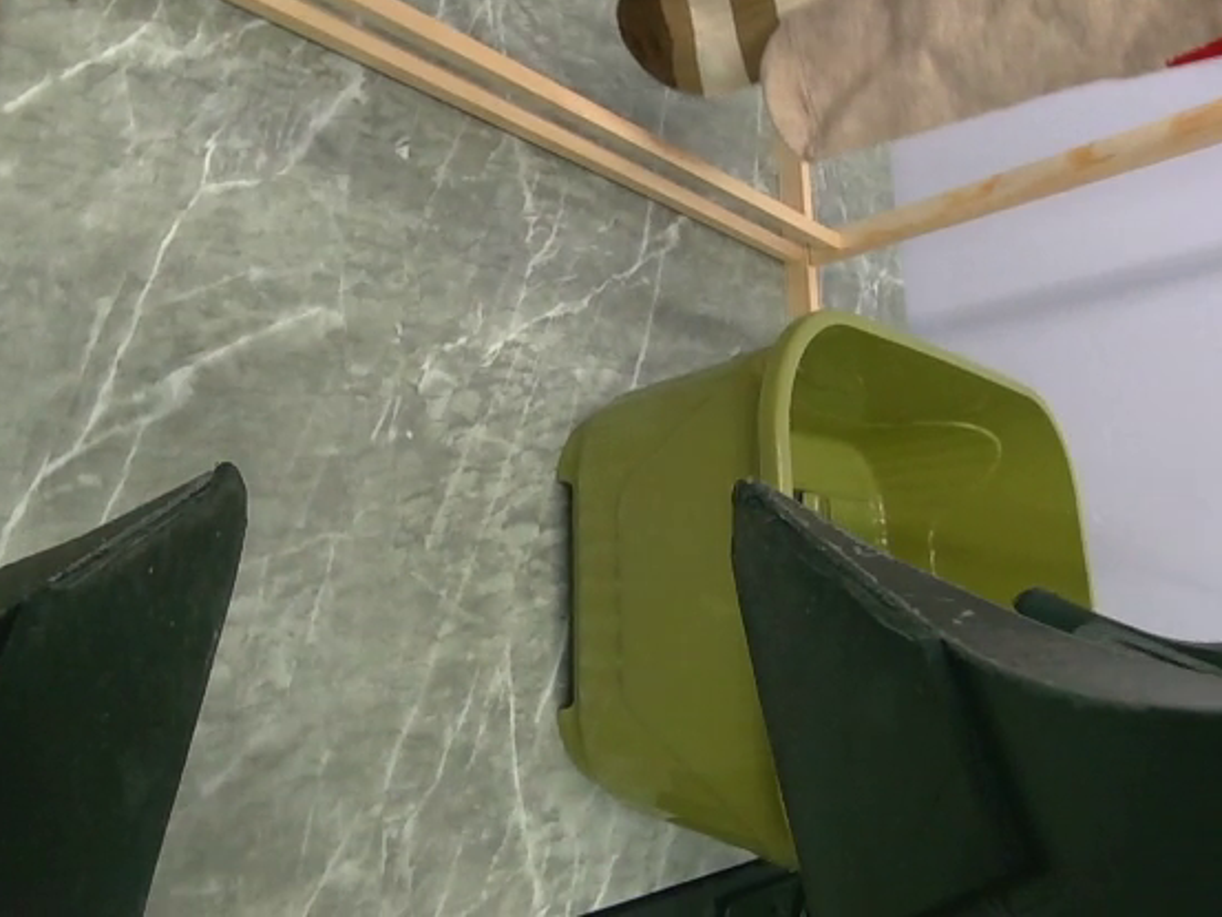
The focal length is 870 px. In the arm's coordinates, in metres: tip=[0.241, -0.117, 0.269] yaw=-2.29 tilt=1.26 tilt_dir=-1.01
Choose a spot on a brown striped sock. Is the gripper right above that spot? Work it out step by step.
Brown striped sock: at (697, 20)
Spot straight below the gripper: (64, 564)
Error right in the image ≈ 0.249 m
Error up in the image ≈ 0.306 m
Image right, in the arm's axes = (cos(yaw), sin(yaw)) = (cos(-2.29), sin(-2.29)) = (-0.659, -0.752)
Image up, in the arm's axes = (-sin(yaw), cos(yaw)) = (0.752, -0.659)
Move = error right × image right + error up × image up = 0.249 × (-0.659, -0.752) + 0.306 × (0.752, -0.659) = (0.066, -0.389) m
Goal = tip + move = (0.241, -0.117) + (0.066, -0.389) = (0.307, -0.506) m
Length of the move = √(0.066² + (-0.389)²) = 0.395 m
Lined up (within 0.02 m)? 0.395 ≥ 0.02, so no
